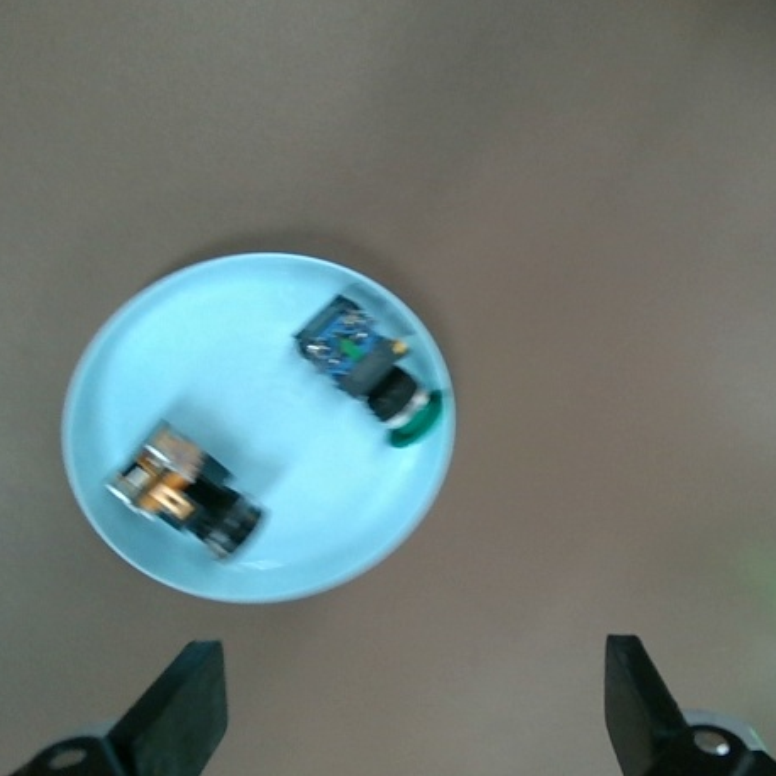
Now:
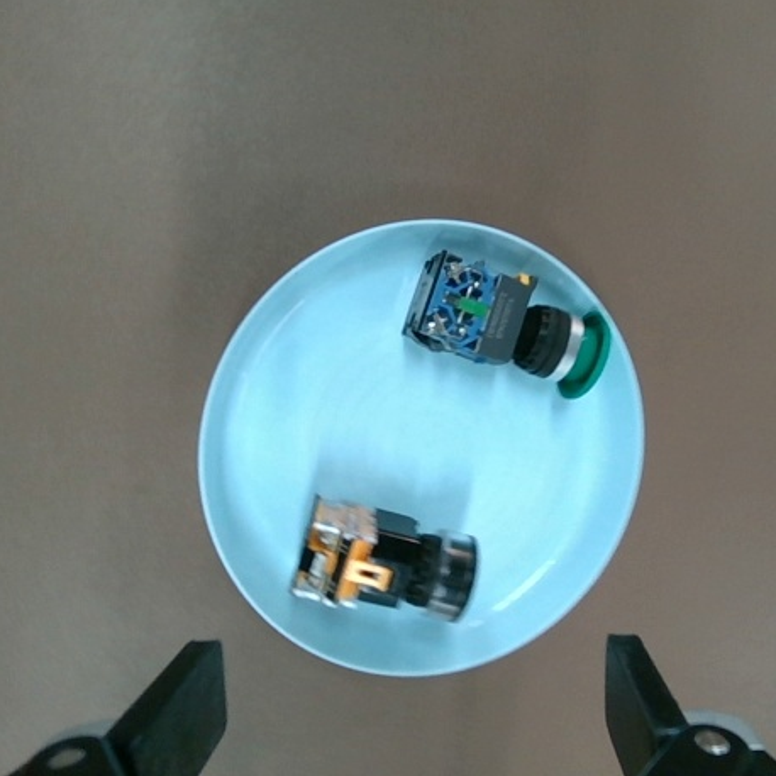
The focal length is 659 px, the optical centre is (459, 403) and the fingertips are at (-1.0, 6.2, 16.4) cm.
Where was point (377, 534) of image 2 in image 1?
[195, 476]
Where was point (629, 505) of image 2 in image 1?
[398, 535]
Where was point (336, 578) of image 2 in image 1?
[145, 492]
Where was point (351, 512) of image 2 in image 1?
[185, 449]
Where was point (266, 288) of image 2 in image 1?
[201, 260]
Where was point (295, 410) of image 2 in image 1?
[181, 351]
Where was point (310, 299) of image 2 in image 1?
[234, 279]
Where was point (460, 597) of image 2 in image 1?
[232, 547]
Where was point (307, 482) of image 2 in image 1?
[163, 408]
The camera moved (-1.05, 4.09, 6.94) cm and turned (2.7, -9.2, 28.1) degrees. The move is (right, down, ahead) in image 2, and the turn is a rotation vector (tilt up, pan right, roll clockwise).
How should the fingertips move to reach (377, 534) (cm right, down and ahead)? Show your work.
Same point in image 1: (195, 476)
Lens distortion: small
With the camera's turn undone = (195, 476) rotated by (-2.7, 9.2, -28.1) degrees = (375, 590)
Shift in y = 590 - 534 = 56 px
Pixels from centre = 590 - 403 = 187 px
Depth = (focal length * move down - pixels from centre * move ahead) / shift = (659 * 4.09 - 187 * 6.94) / 56 = (2695.31 - 1297.78) / 56 = 1397.53 / 56 = 25.0 cm
Right of the camera = (x - centre x) * depth / focal length = (377 - 459) * 25.0 / 659 = -3.1 cm
Down from the camera = (y - centre y) * depth / focal length = (534 - 403) * 25.0 / 659 = 5.0 cm
Offset = (right, down, depth) - fingertips = (-3.1, 5.0, 25.0) - (-1.0, 6.2, 16.4) = (-2.1, -1.2, 8.6) cm
Would closing now pinch that exact spot? no
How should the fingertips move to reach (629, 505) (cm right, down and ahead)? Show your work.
Same point in image 1: (398, 535)
Lens distortion: small
With the camera's turn undone = (398, 535) rotated by (-2.7, 9.2, -28.1) degrees = (578, 555)
Shift in x = 578 - 629 = -51 px
Pixels from centre = 578 - 459 = 119 px
Depth = (focal length * move right - pixels from centre * move ahead) / shift = (659 * (-1.05) - 119 * 6.94) / (-51) = (-691.95 - 825.86) / (-51) = -1517.81 / (-51) = 29.8 cm
Right of the camera = (x - centre x) * depth / focal length = (629 - 459) * 29.8 / 659 = 7.7 cm
Down from the camera = (y - centre y) * depth / focal length = (505 - 403) * 29.8 / 659 = 4.6 cm
Offset = (right, down, depth) - fingertips = (7.7, 4.6, 29.8) - (-1.0, 6.2, 16.4) = (8.7, -1.6, 13.4) cm
Would closing now pinch that exact spot? no
